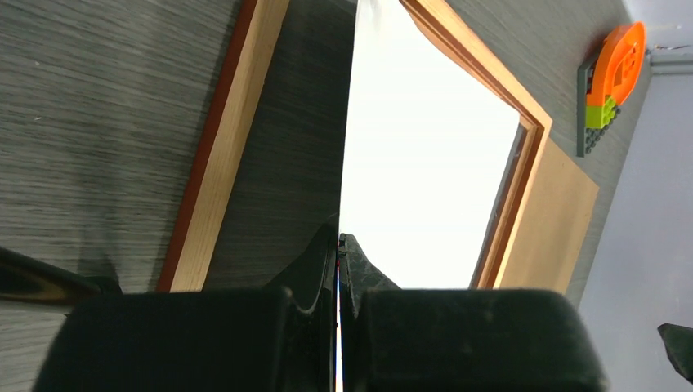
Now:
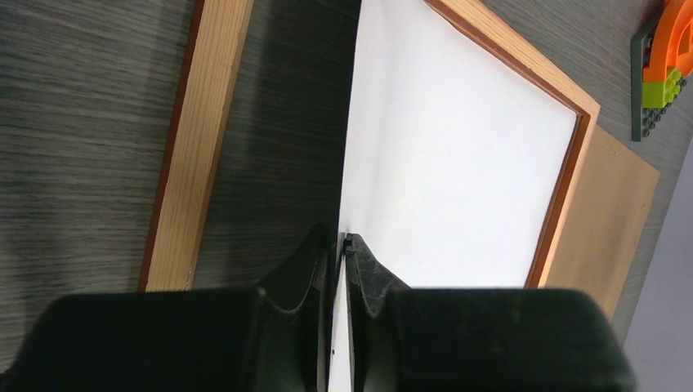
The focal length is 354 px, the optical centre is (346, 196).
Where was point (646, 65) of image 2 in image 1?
[588, 92]
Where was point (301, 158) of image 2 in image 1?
[313, 133]
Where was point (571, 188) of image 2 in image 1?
[527, 188]
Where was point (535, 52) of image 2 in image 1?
[503, 68]
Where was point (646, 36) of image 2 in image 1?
[589, 67]
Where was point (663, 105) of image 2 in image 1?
[601, 127]
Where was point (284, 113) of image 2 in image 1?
[304, 94]
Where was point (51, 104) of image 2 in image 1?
[127, 61]
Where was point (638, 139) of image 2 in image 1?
[582, 155]
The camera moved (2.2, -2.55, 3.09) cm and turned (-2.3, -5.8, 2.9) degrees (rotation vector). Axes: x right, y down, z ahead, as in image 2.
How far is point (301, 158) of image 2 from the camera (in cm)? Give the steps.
In image 1: (313, 133)
Lens distortion: small
Corrected for the turn = (313, 133) rotated by (2.3, 5.8, -2.9) degrees = (345, 119)
Shift in x = 345 − 301 = 44 px
Pixels from centre = 345 − 346 = -1 px
Depth = (focal length × move right − pixels from centre × move ahead) / shift = (354 × 2.2 − (-1) × 3.09) / 44 = (778.8 − (-3.09)) / 44 = 781.89 / 44 = 17.8 cm
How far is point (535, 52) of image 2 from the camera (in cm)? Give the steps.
In image 1: (503, 68)
Lens distortion: small
Corrected for the turn = (503, 68) rotated by (2.3, 5.8, -2.9) degrees = (543, 35)
Shift in y = 35 − 52 = -17 px
Pixels from centre = 35 − 196 = -161 px
Depth = (focal length × move down − pixels from centre × move ahead) / shift = (354 × (-2.55) − (-161) × 3.09) / (-17) = (-902.7 − (-497.49)) / (-17) = -405.21 / (-17) = 23.8 cm
